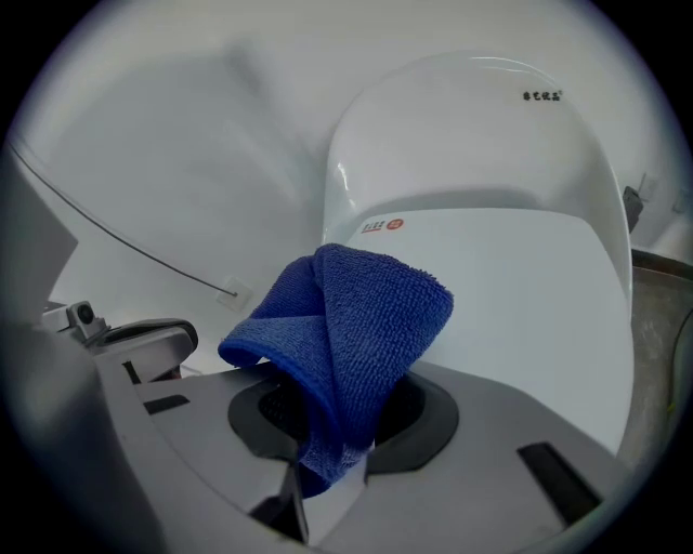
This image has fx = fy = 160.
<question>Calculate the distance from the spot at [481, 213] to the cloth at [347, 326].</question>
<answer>Approximately 190 millimetres.</answer>
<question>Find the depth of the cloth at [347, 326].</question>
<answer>Approximately 70 millimetres.</answer>
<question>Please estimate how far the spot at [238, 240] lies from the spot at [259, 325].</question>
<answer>Approximately 518 millimetres.</answer>
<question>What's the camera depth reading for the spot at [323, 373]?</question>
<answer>Approximately 62 millimetres.</answer>
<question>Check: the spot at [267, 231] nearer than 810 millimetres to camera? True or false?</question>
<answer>True.</answer>
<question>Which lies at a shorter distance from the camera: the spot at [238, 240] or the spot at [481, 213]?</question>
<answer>The spot at [481, 213].</answer>
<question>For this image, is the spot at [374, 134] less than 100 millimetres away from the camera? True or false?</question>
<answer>False.</answer>
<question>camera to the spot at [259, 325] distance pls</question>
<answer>Approximately 77 millimetres.</answer>
